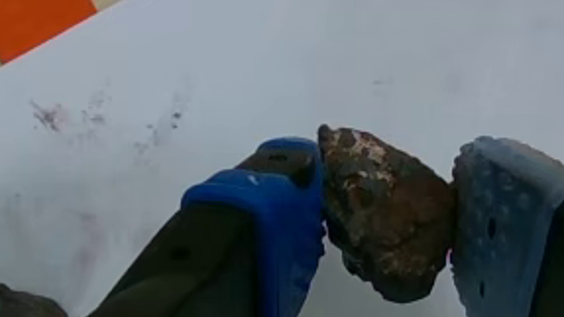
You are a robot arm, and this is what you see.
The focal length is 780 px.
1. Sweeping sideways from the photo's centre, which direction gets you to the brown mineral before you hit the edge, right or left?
Right.
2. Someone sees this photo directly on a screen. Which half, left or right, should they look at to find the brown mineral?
Right.
